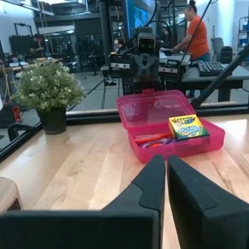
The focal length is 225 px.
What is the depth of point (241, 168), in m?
0.439
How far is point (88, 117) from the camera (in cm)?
77.1
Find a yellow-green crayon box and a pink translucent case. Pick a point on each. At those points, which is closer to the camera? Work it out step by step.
Yellow-green crayon box: pixel (186, 127), depth ≈ 53.2 cm
Pink translucent case: pixel (161, 128), depth ≈ 60.7 cm
Compare the depths: 53.2 < 60.7
Answer: yellow-green crayon box
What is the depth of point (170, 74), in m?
0.589
